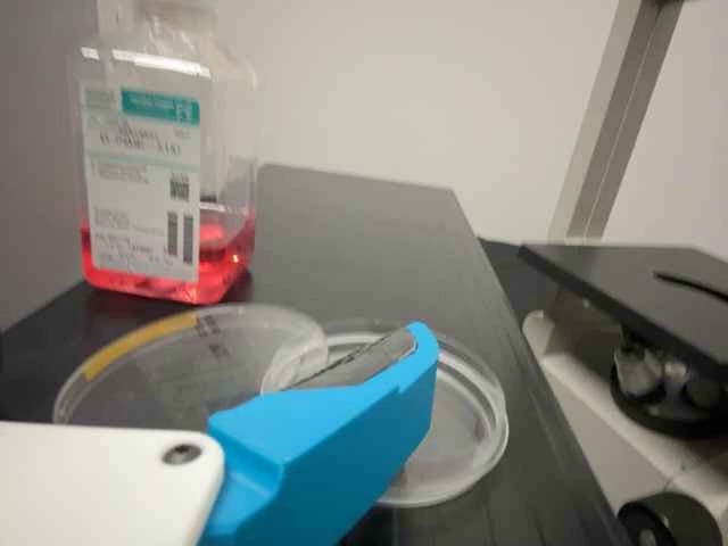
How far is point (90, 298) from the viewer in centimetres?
25.7

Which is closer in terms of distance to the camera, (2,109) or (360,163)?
(2,109)

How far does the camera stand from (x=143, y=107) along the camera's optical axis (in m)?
0.226

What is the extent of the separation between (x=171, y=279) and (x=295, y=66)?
86.4 centimetres

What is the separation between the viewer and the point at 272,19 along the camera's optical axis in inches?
38.84

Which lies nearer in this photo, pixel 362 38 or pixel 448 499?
pixel 448 499

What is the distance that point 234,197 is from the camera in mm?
263

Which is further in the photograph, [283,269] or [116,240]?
[283,269]

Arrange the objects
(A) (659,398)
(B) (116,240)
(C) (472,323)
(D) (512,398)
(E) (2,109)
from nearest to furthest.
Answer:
1. (D) (512,398)
2. (B) (116,240)
3. (C) (472,323)
4. (A) (659,398)
5. (E) (2,109)

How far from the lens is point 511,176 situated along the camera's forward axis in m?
1.031

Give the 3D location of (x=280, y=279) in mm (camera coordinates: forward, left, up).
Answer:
(310, 53, -5)

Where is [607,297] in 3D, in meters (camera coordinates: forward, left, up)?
(0.292, -0.142, -0.015)

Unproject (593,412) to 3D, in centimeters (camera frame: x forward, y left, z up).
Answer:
(34.2, -15.6, -9.6)

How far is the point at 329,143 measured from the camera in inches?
41.59

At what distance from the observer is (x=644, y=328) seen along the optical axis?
0.269 metres

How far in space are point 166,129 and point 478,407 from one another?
0.607ft

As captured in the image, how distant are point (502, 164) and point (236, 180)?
0.857 m

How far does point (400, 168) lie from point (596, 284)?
78.6 centimetres

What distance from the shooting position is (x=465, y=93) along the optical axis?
0.984 meters

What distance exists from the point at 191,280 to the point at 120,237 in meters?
0.040

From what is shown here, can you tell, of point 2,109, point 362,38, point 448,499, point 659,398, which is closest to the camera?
point 448,499

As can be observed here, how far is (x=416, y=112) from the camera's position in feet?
3.306

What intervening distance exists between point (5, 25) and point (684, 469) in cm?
51.4
